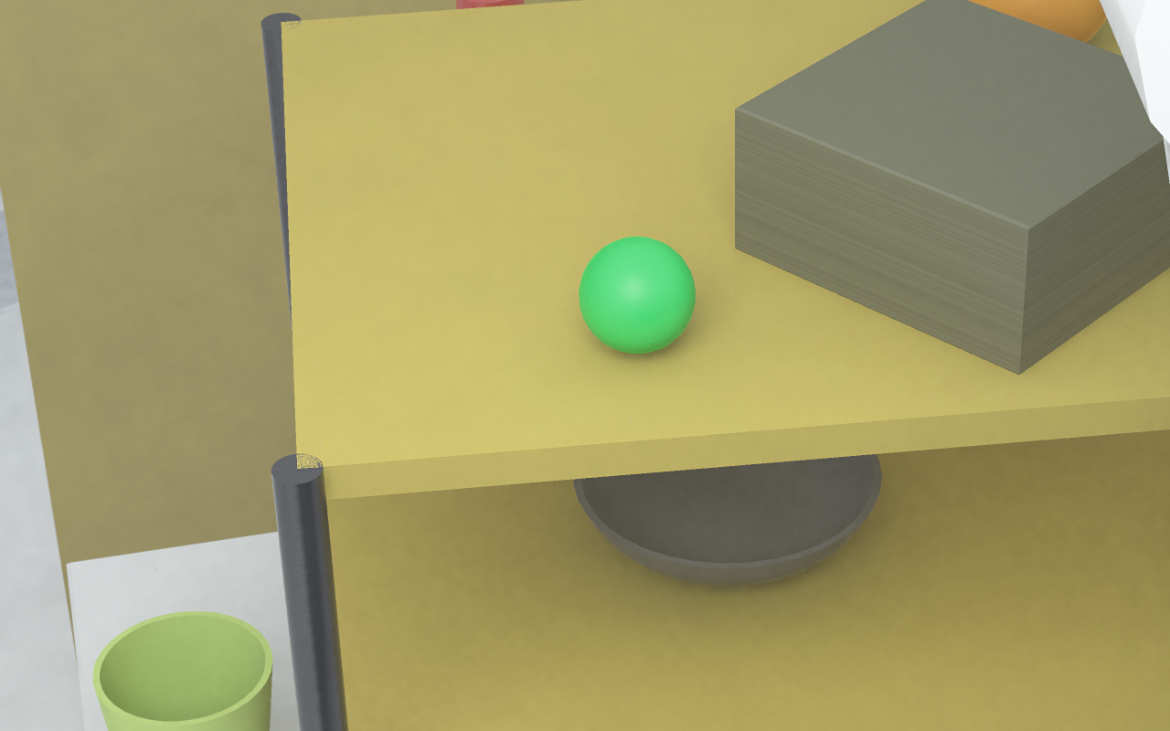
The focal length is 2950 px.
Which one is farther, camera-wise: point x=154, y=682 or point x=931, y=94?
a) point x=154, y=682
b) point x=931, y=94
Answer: a
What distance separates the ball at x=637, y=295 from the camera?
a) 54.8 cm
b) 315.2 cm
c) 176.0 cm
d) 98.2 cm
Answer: d
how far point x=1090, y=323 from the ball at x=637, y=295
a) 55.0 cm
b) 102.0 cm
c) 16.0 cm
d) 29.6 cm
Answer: c
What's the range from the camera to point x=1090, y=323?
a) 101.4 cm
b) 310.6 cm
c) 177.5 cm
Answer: a
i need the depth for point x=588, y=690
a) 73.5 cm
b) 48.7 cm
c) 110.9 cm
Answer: c
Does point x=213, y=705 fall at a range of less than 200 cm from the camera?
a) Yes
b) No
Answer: a
